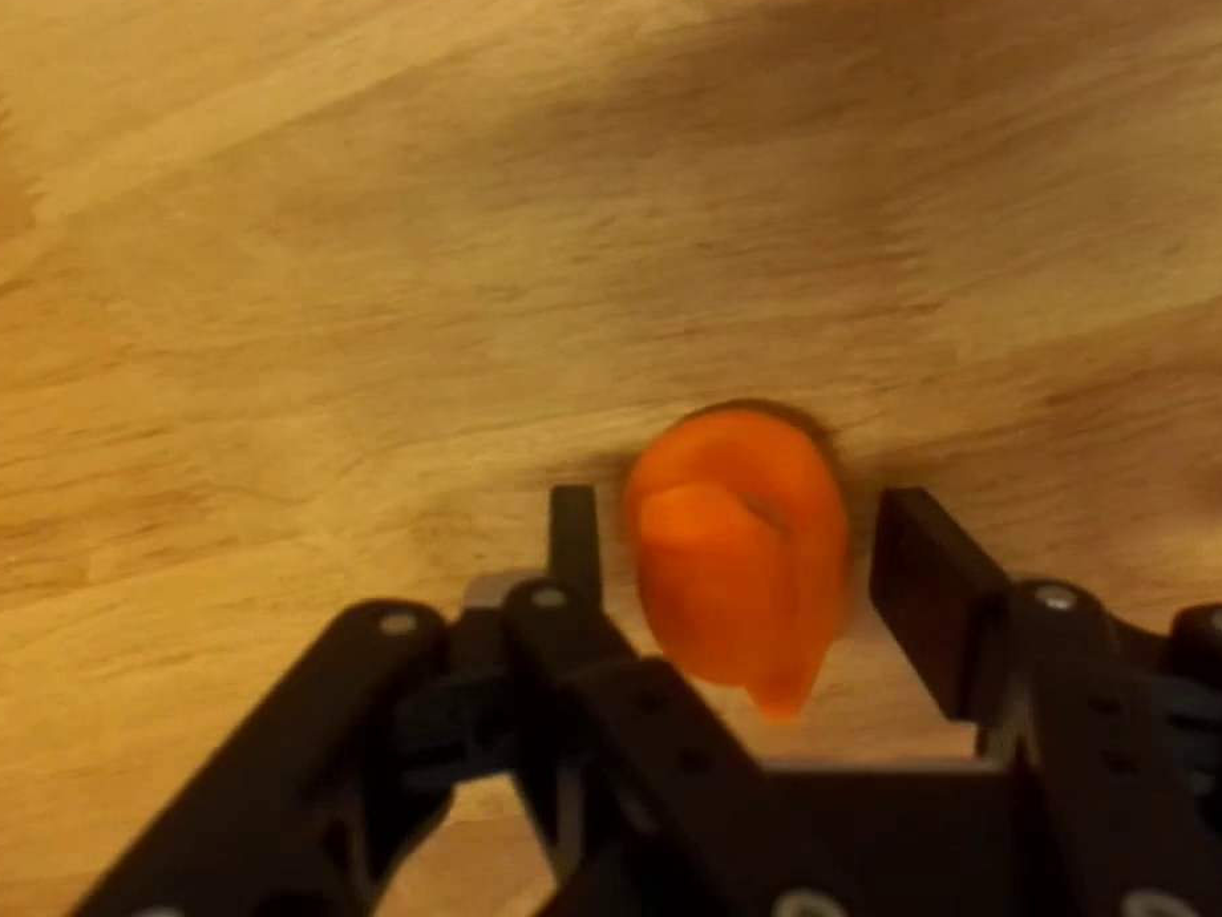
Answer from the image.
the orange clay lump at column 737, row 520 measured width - 3.5 cm
